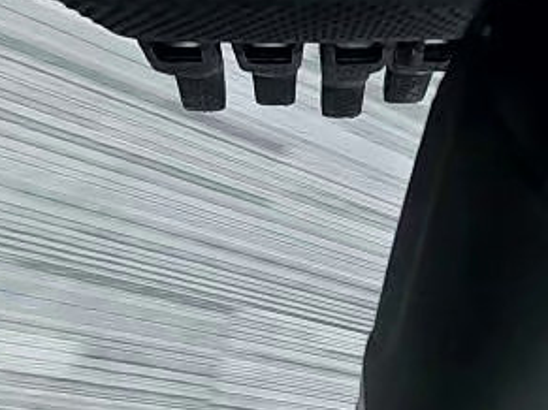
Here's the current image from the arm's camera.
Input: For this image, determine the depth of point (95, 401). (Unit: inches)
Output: Looks like 23.8 in.
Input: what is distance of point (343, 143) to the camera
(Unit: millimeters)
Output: Depth: 744 mm.
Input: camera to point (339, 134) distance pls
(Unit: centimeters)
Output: Estimated at 74.1 cm.
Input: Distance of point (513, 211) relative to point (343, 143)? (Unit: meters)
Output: Close to 0.705 m.
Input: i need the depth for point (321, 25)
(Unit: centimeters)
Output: Its depth is about 7.0 cm.
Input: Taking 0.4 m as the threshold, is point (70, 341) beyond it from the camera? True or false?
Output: true
